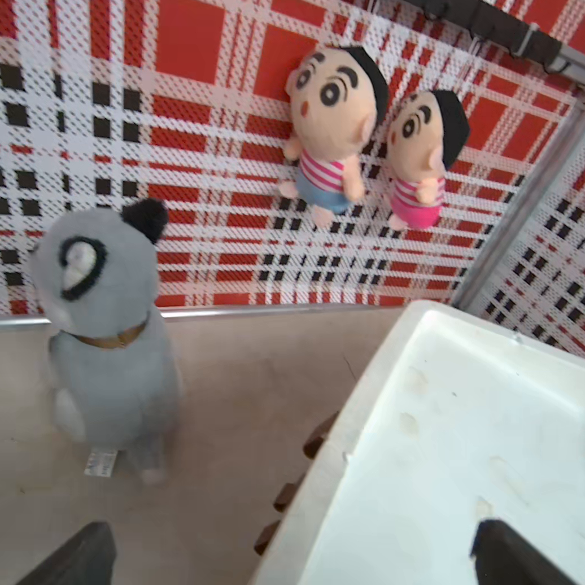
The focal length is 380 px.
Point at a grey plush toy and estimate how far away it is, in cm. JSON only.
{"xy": [92, 257], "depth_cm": 30.0}
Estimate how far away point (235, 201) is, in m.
0.57
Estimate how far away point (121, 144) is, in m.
0.46
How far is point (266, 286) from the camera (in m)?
0.71
